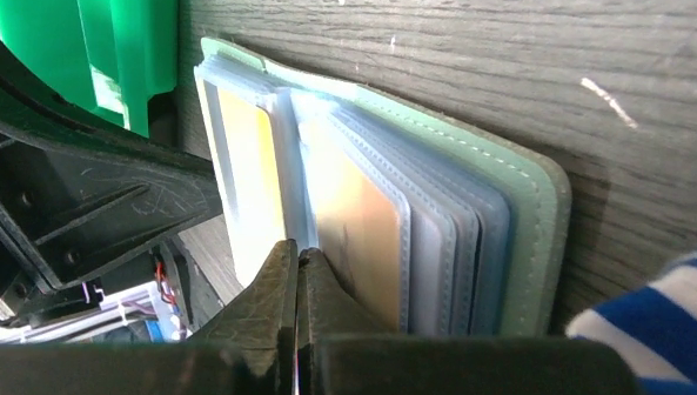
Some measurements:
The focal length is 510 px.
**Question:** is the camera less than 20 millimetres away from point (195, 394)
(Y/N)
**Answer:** N

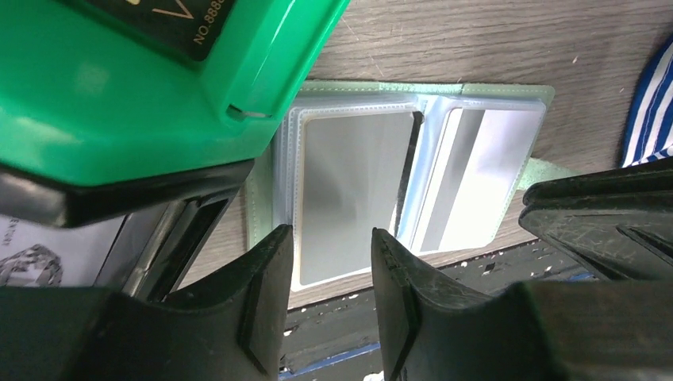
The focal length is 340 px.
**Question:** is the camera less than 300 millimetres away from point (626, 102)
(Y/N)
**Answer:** Y

